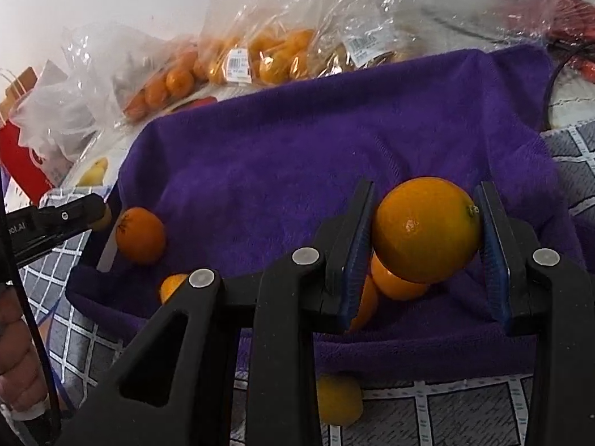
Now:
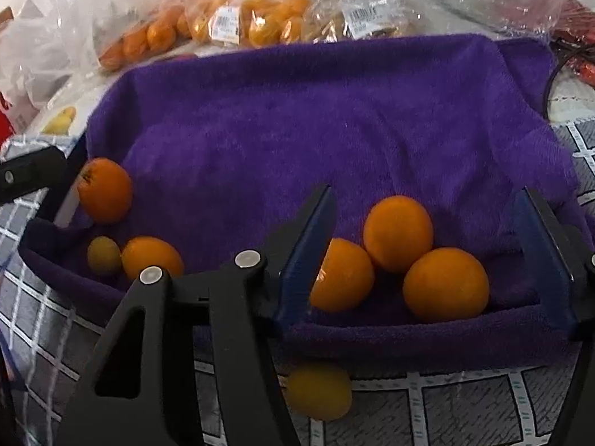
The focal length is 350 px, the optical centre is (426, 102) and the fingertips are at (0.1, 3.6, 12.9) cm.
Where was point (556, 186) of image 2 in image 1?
[543, 202]
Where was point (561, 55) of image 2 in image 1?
[562, 56]
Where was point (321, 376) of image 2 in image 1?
[334, 388]
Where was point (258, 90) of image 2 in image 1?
[273, 128]
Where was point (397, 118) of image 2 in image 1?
[401, 141]
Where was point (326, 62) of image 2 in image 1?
[332, 94]
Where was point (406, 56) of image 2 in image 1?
[406, 79]
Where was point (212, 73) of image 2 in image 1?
[229, 116]
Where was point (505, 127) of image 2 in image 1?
[500, 142]
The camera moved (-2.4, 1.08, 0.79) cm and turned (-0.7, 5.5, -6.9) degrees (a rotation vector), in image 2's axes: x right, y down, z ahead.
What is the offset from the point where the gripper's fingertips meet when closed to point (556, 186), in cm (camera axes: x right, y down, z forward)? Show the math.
In image 1: (543, 202)
Lens distortion: small
With the camera's turn undone = (543, 202) rotated by (0.7, -5.5, 6.9) degrees = (494, 206)
Parallax in x = 494 - 556 = -62 px
Pixels from centre = 494 - 426 = 68 px
Depth = (focal length * move right - pixels from centre * move ahead) / parallax = (350 * (-2.4) - 68 * 0.79) / (-62) = (-840 - 53.72) / (-62) = -893.72 / (-62) = 14.4 cm
Right of the camera ~ 5.8 cm
Down from the camera ~ 3.7 cm
From the fingertips = (right, down, depth) - fingertips = (5.8, 3.7, 14.4) - (0.1, 3.6, 12.9) = (5.7, 0.1, 1.5) cm
Between the fingers? no
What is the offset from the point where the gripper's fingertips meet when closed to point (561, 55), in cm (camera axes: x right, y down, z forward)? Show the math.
In image 1: (562, 56)
Lens distortion: small
With the camera's turn undone = (562, 56) rotated by (0.7, -5.5, 6.9) degrees = (529, 67)
Parallax in x = 529 - 561 = -32 px
Pixels from centre = 529 - 426 = 103 px
Depth = (focal length * move right - pixels from centre * move ahead) / parallax = (350 * (-2.4) - 103 * 0.79) / (-32) = (-840 - 81.37) / (-32) = -921.37 / (-32) = 28.8 cm
Right of the camera ~ 11.9 cm
Down from the camera ~ -4.2 cm
From the fingertips = (right, down, depth) - fingertips = (11.9, -4.2, 28.8) - (0.1, 3.6, 12.9) = (11.8, -7.8, 15.9) cm
Between the fingers? no
